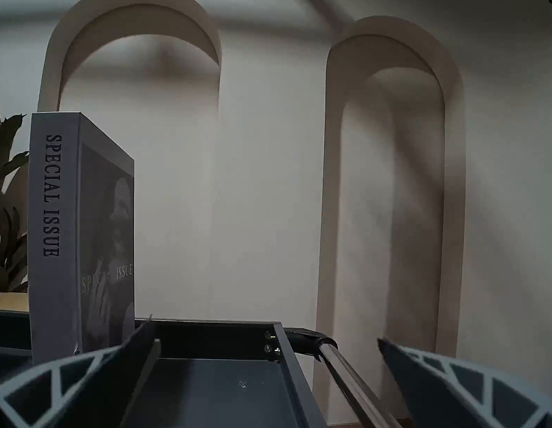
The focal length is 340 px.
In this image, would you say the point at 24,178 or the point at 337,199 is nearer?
the point at 24,178

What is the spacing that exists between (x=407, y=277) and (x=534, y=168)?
995 millimetres

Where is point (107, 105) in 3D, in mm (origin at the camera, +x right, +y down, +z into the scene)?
(-820, -540, 1633)

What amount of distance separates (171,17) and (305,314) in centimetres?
163.4

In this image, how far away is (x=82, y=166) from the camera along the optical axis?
25.6 cm

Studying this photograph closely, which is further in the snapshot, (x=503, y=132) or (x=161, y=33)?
(x=503, y=132)

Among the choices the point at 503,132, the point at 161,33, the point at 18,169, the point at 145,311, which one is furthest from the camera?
the point at 503,132

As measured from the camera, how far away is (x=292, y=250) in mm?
1547

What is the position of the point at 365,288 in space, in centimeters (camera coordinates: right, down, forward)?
(48.5, 39.2, 179.8)

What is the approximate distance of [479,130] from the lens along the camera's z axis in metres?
1.789

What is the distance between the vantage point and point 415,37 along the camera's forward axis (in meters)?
1.858

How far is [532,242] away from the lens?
1807 mm

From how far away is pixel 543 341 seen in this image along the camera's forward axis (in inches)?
70.09

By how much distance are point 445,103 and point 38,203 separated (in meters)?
2.174

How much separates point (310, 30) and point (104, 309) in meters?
1.699

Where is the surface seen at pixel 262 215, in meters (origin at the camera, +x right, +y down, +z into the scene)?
(-0.058, 0.004, 1.535)

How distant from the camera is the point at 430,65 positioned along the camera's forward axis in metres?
1.968

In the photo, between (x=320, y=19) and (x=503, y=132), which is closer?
(x=320, y=19)

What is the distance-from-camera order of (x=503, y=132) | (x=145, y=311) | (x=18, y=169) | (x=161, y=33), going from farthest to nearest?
(x=503, y=132), (x=161, y=33), (x=145, y=311), (x=18, y=169)

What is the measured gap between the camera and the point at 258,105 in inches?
61.92

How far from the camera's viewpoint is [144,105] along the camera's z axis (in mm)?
1664

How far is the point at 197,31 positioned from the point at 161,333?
1.715m

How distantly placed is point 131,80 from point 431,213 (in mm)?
1746
